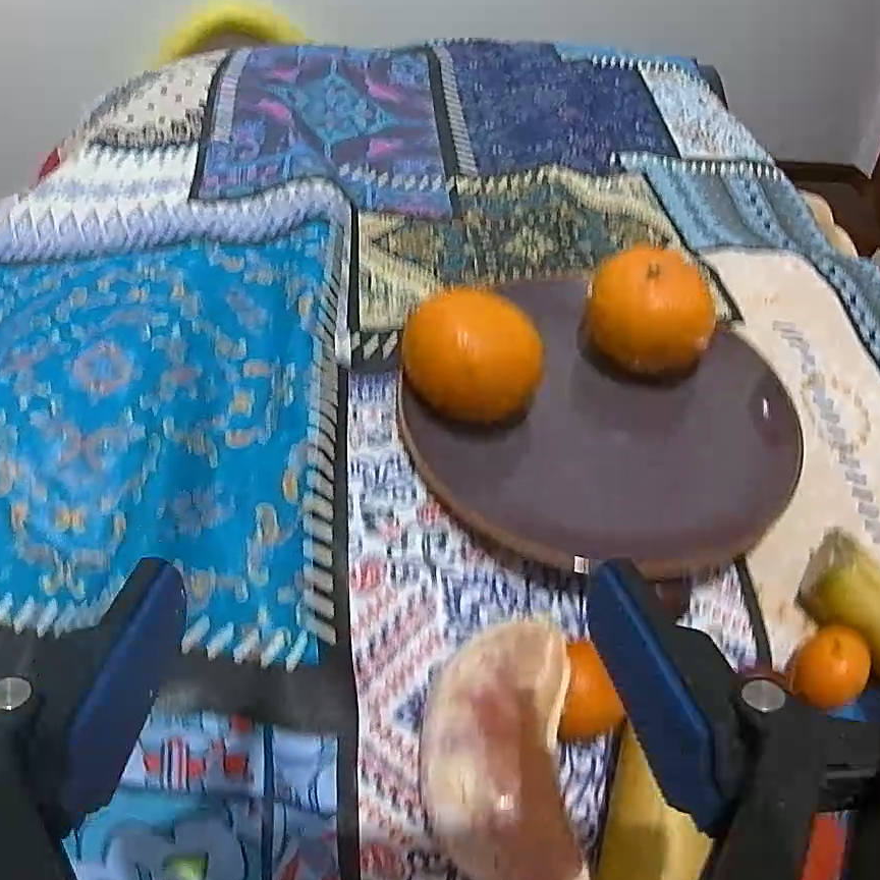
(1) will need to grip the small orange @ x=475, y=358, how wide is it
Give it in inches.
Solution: 2.5 inches or so.
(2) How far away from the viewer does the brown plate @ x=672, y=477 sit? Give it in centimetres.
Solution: Maybe 26.1 centimetres.
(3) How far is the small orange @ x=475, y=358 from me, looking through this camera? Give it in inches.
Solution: The small orange @ x=475, y=358 sits about 10.1 inches away.
